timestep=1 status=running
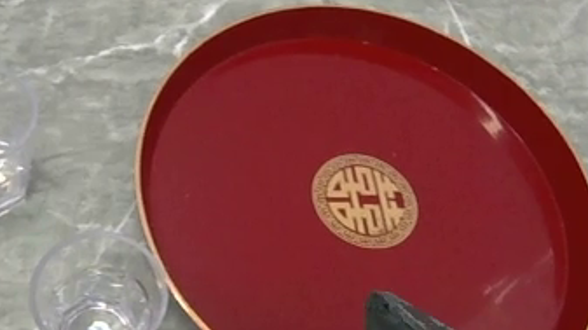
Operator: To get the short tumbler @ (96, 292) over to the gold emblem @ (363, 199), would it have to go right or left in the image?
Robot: right
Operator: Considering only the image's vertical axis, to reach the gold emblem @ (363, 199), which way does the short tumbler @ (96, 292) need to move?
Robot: up
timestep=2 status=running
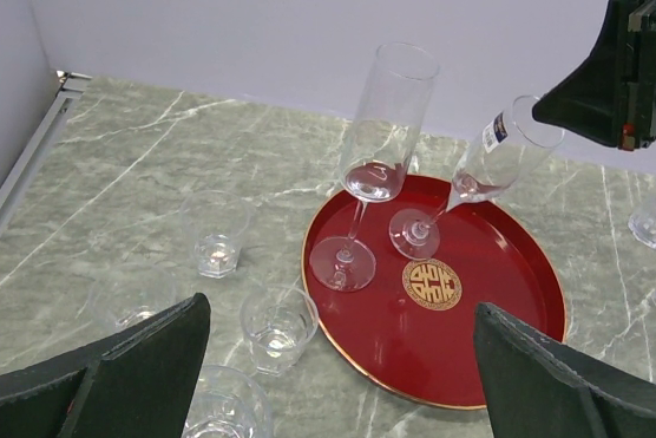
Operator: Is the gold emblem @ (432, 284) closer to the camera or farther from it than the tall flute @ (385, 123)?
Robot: farther
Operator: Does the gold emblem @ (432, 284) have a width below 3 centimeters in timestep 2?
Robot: nope
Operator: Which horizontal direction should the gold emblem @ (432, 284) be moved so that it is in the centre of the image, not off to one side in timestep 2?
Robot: left
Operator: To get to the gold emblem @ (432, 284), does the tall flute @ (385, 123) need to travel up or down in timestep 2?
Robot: down
